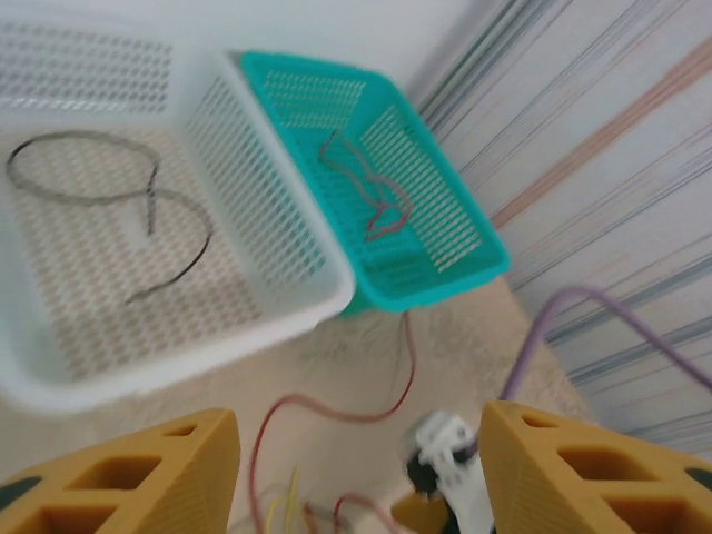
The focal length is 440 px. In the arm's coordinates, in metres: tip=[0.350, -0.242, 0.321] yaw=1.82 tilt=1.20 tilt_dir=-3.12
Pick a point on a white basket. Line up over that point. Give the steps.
White basket: pixel (278, 239)
Where the gripper would land: below the picture
Offset right in the picture ≈ 0.051 m
Offset up in the picture ≈ 0.261 m
Picture right, in the arm's axes = (cos(yaw), sin(yaw)) = (cos(1.82), sin(1.82)) = (-0.247, 0.969)
Picture up, in the arm's axes = (-sin(yaw), cos(yaw)) = (-0.969, -0.247)
Move = offset right × picture right + offset up × picture up = 0.051 × (-0.247, 0.969) + 0.261 × (-0.969, -0.247) = (-0.266, -0.015) m
Target = tip + move = (0.350, -0.242) + (-0.266, -0.015) = (0.084, -0.257) m
Length of the move = √((-0.266)² + (-0.015)²) = 0.266 m
Lined up before moving (within 0.02 m)? 0.266 ≥ 0.02, so no
